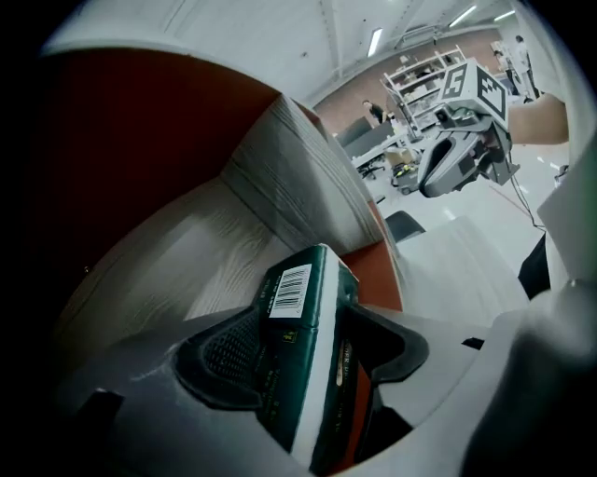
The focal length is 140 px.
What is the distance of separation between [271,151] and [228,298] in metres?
0.17

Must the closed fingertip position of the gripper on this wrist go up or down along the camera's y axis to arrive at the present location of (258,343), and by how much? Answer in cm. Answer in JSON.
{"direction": "down", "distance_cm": 2.0}

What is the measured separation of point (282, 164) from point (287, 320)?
0.16m

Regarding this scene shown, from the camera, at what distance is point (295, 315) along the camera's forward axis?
0.09 m

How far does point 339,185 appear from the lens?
15.4 centimetres

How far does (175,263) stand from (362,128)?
8.899 ft

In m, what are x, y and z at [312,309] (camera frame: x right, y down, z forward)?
(0.009, 0.052, 0.095)

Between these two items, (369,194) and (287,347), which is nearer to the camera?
(287,347)

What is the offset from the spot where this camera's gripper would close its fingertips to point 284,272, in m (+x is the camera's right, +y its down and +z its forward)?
(-0.021, -0.025, 0.002)

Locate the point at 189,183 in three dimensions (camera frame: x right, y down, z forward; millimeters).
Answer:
(-122, -61, 125)

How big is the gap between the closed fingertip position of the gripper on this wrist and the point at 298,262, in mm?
36

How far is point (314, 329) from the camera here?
0.08m

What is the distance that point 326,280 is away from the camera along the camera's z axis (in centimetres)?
10.5

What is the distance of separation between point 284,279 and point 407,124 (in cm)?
536.1

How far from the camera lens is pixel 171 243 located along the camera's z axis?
10.7 cm

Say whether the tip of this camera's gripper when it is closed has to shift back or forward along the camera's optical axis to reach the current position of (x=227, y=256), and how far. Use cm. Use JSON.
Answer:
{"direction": "forward", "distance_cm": 3.7}

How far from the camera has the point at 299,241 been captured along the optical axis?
0.22m

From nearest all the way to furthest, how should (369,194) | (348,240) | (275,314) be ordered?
(275,314) < (348,240) < (369,194)

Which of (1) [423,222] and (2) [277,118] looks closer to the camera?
(2) [277,118]

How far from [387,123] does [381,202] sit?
4.324ft

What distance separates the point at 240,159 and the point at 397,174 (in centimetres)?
238.3

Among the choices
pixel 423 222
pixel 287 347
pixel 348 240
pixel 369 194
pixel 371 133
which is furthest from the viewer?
pixel 371 133

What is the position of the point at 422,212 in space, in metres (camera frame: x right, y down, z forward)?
(1.544, -0.324, 1.459)

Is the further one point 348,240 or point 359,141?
point 359,141

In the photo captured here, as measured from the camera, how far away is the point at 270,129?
131mm

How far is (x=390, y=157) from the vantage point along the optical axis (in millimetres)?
2196

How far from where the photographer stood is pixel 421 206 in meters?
1.53
